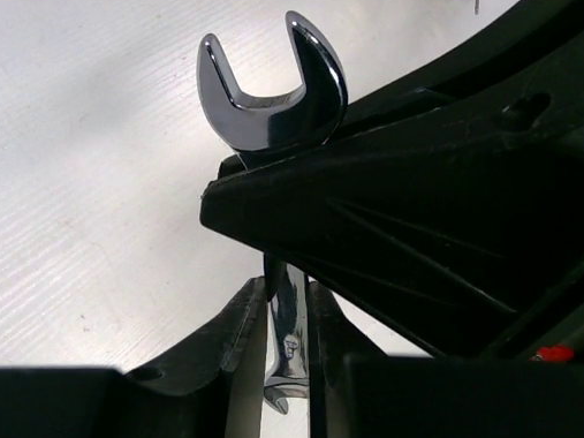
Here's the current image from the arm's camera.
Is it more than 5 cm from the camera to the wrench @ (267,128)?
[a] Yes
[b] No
a

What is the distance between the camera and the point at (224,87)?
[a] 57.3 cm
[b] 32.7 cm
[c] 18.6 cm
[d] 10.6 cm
d

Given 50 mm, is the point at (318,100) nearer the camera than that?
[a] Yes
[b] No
b

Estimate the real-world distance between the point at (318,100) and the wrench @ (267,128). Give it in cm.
1.4 cm

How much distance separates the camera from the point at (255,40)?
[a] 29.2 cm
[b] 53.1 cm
a

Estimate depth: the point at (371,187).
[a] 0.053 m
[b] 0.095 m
b

